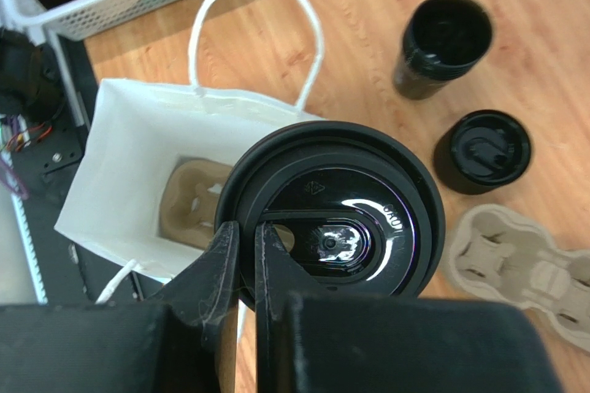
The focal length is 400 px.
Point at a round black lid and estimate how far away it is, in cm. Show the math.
Pixel: (489, 140)
Endpoints: (490, 110), (490, 186)
Size in the image = 186 − 110 = 76 px
Actual size ≈ 8.8 cm
Distance from the camera = focal length × actual size ÷ size in the image = 400 × 8.8 ÷ 76 = 46.3 cm
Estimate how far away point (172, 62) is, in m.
0.585
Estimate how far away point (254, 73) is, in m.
0.569
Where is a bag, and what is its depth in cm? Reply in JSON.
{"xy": [165, 125], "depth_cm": 38.3}
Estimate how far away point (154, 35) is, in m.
0.597
